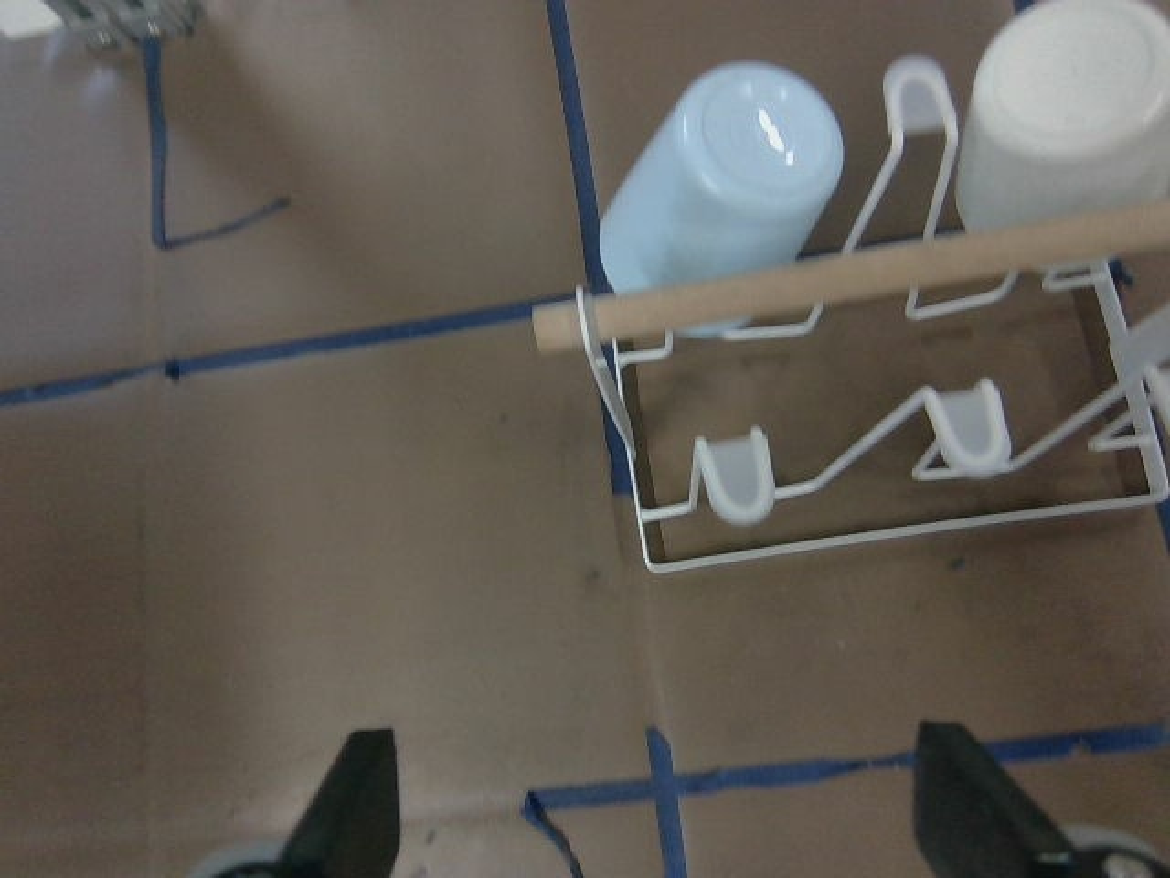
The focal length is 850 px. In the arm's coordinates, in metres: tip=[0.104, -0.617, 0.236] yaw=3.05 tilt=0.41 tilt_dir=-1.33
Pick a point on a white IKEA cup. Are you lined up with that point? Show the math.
White IKEA cup: at (724, 196)
Going straight down, the gripper lands at: (697, 707)
Offset right in the image ≈ 0.024 m
Offset up in the image ≈ 0.159 m
Image right, in the arm's axes = (cos(yaw), sin(yaw)) = (cos(3.05), sin(3.05)) = (-0.996, 0.091)
Image up, in the arm's axes = (-sin(yaw), cos(yaw)) = (-0.091, -0.996)
Move = offset right · image right + offset up · image up = 0.024 · (-0.996, 0.091) + 0.159 · (-0.091, -0.996) = (-0.038, -0.156) m
Goal = tip + move = (0.104, -0.617) + (-0.038, -0.156) = (0.066, -0.773) m
Distance to move = √((-0.038)² + (-0.156)²) = 0.161 m
Lined up (within 0.02 m)? 0.161 ≥ 0.02, so no
